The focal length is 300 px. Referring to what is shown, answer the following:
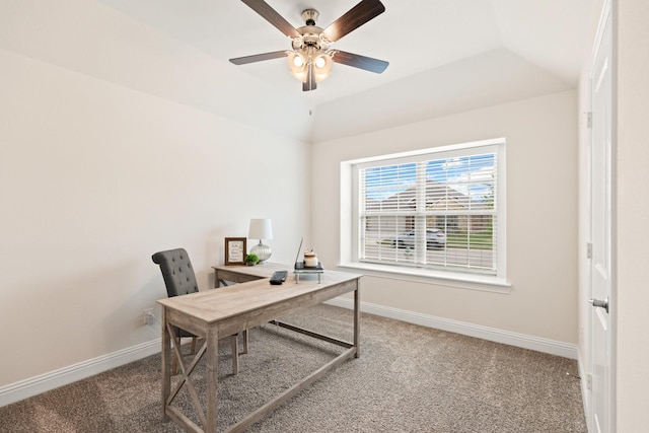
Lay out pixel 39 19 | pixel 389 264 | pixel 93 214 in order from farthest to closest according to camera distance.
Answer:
pixel 389 264
pixel 93 214
pixel 39 19

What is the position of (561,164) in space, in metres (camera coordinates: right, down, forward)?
(2.22, -0.48, 2.83)

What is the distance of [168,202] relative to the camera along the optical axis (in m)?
3.08

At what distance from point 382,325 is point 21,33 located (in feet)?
13.6

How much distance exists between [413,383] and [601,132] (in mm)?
2078

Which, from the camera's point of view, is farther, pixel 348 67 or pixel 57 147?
pixel 348 67

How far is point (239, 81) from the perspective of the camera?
3.29 m

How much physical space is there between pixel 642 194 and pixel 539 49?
224 cm

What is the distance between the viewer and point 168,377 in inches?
77.2

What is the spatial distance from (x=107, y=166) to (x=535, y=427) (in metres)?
3.76

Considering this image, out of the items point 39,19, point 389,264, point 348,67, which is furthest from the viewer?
point 389,264

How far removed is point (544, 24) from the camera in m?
2.03

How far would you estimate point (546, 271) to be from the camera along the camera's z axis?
2920 millimetres

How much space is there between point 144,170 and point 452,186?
3.45 metres

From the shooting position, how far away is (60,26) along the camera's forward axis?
2.18 meters

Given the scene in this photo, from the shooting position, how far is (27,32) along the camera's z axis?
83.5 inches

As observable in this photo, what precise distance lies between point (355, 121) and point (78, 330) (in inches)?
145

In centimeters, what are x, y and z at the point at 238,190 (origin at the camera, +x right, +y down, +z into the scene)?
(-107, -33, 375)

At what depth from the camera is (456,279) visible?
3.44 m

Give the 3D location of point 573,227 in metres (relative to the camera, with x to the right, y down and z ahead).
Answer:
(2.29, 0.10, 2.77)

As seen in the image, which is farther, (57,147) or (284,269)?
(284,269)

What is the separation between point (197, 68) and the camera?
2.93 meters

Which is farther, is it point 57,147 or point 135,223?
point 135,223
